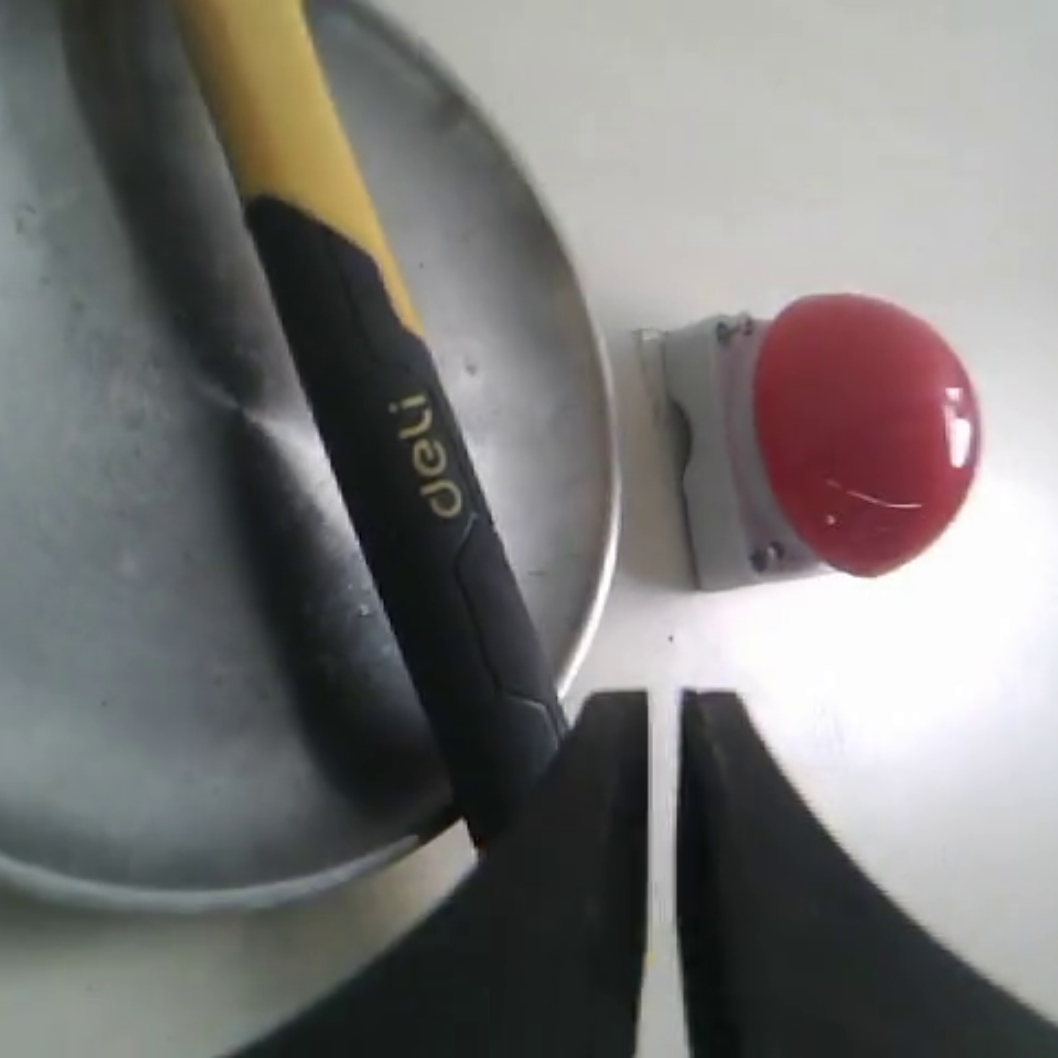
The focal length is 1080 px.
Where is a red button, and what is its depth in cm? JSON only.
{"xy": [865, 397], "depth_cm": 31.2}
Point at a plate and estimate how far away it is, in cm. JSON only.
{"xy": [197, 737], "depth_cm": 21.9}
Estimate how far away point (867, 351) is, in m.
0.32
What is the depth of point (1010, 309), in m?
0.55
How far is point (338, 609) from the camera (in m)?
0.25
